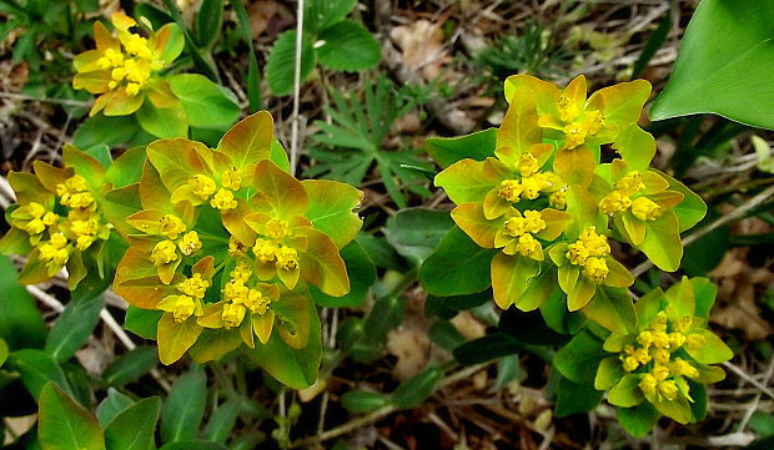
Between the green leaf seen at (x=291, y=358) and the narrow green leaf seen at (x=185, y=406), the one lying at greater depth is the narrow green leaf.
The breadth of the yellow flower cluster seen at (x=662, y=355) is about 2.3 centimetres.
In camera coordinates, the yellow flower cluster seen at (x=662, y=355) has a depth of 29.4 centimetres.
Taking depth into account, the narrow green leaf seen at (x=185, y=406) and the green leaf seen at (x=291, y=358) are 6.8 centimetres apart.
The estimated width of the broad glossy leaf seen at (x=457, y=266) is 2.1 centimetres.
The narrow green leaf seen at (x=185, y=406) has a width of 1.2 centimetres.
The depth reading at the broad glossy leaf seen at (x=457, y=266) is 28.8 centimetres.
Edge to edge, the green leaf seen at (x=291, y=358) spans 1.7 centimetres.
